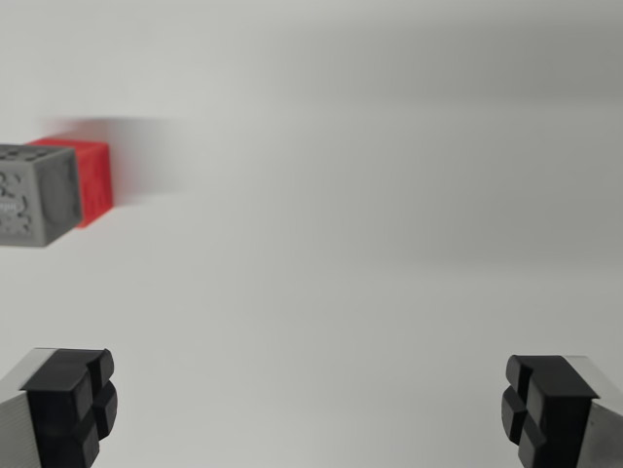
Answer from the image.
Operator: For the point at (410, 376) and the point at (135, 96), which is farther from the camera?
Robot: The point at (410, 376)
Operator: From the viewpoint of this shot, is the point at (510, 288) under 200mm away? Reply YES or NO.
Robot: NO
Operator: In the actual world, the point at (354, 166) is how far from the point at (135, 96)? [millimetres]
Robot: About 176mm
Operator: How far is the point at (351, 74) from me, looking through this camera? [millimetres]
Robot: About 368mm
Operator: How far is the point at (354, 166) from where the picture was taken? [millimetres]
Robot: About 389mm
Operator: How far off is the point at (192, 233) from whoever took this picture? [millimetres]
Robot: About 412mm
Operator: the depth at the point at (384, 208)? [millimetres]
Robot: About 399mm
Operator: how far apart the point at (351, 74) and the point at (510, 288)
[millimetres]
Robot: About 219mm
